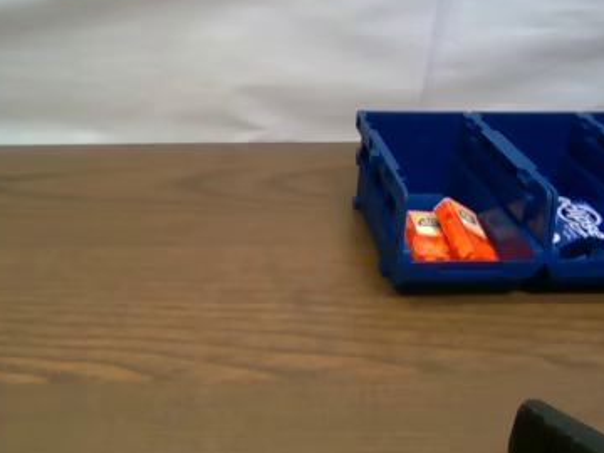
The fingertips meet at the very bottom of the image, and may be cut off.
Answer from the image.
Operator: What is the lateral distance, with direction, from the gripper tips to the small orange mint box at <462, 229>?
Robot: Right by 14.6 cm
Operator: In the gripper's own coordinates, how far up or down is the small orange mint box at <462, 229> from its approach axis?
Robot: Down by 10.1 cm
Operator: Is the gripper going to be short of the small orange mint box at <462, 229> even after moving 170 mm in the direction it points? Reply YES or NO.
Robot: YES
